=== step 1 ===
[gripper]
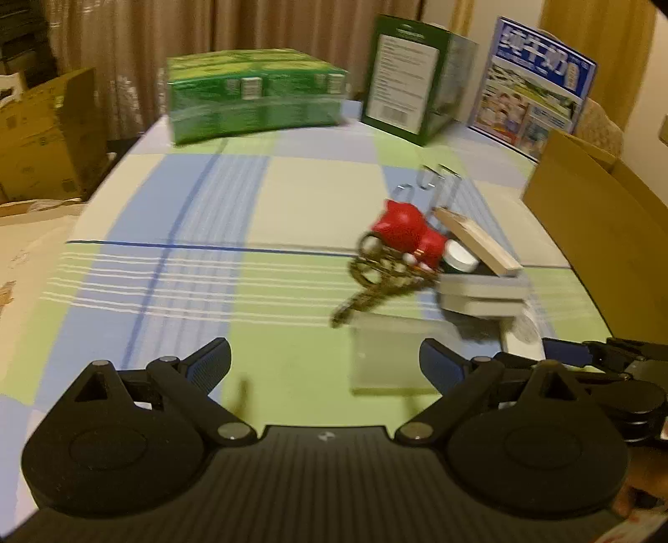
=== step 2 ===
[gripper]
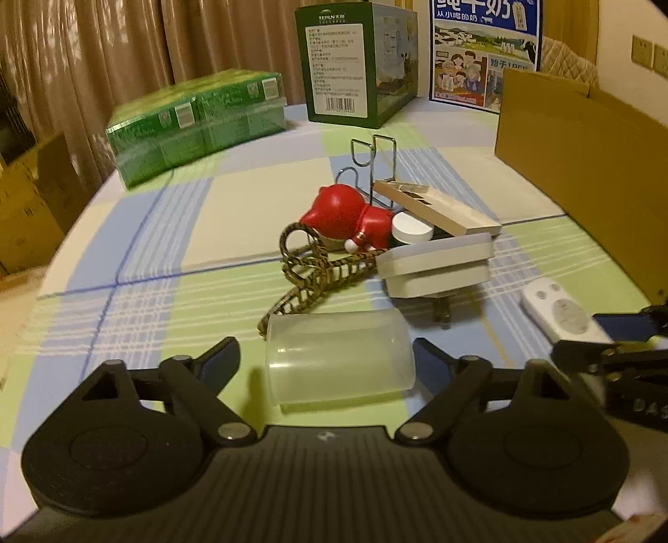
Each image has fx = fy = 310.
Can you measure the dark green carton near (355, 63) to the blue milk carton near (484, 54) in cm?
29.0 cm

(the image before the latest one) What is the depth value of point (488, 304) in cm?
19.7 cm

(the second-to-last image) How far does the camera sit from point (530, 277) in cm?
28.9 cm

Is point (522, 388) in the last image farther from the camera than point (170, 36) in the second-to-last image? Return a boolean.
False

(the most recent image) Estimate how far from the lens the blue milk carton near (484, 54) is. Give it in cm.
43.7 cm

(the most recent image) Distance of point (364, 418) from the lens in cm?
14.8 cm

